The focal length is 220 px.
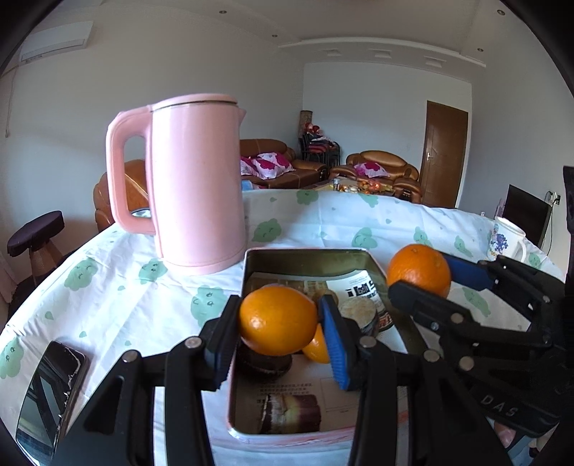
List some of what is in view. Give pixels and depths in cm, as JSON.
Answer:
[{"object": "tin", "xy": [305, 256], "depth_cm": 26.3}, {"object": "smaller orange fruit", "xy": [316, 350], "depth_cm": 16.0}, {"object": "desk", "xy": [118, 286], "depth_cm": 23.5}]

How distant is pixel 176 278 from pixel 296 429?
0.771ft

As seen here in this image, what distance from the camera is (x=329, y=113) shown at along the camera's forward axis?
3840mm

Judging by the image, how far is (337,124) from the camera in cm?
385.0

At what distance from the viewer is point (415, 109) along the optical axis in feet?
9.661

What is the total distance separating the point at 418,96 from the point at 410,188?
6.726ft

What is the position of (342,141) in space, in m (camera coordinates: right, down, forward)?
(1.248, -2.093, 3.944)

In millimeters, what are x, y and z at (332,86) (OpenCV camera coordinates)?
(1066, -3253, 3552)

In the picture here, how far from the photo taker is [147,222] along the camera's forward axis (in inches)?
10.07

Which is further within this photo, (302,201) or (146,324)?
(302,201)

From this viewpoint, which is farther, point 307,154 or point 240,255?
point 307,154

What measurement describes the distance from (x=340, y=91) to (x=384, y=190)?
2895mm

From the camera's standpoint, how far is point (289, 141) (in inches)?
156.99

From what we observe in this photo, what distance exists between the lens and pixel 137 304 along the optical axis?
215mm

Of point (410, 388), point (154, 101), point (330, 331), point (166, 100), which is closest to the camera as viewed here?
point (410, 388)

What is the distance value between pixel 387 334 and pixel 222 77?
331.5 cm

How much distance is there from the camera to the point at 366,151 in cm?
361.1

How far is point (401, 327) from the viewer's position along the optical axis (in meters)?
0.173
